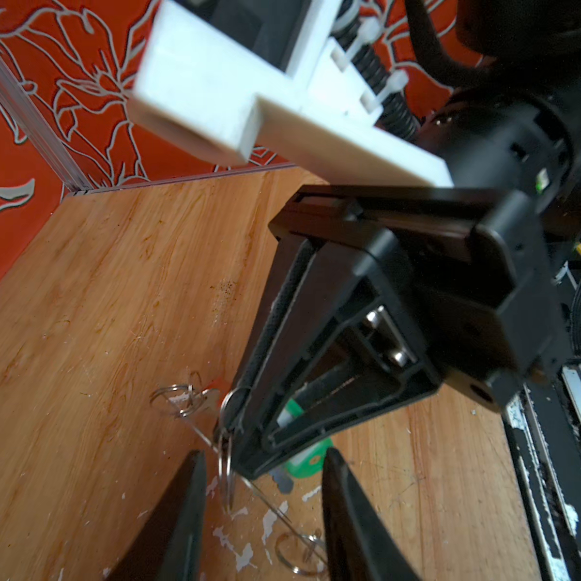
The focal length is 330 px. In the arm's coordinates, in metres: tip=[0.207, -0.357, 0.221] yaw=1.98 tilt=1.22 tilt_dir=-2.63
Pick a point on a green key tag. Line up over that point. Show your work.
Green key tag: at (306, 463)
Spot straight below the gripper: (334, 545)
Error right in the picture ≈ 0.006 m, after correcting for the viewing angle (in raw pixels, the point is left of the landing spot)
Error up in the picture ≈ 0.012 m
Picture right, in the arm's axes = (cos(yaw), sin(yaw)) = (cos(1.98), sin(1.98)) = (-0.398, 0.917)
Picture up, in the arm's axes = (-sin(yaw), cos(yaw)) = (-0.917, -0.398)
Move = error right × picture right + error up × picture up = 0.006 × (-0.398, 0.917) + 0.012 × (-0.917, -0.398) = (-0.013, 0.001) m
Target = tip + move = (0.207, -0.357) + (-0.013, 0.001) = (0.194, -0.356) m
Length of the move = √((-0.013)² + 0.001²) = 0.013 m
Lined up before moving (within 0.02 m)? 0.013 < 0.02, so yes
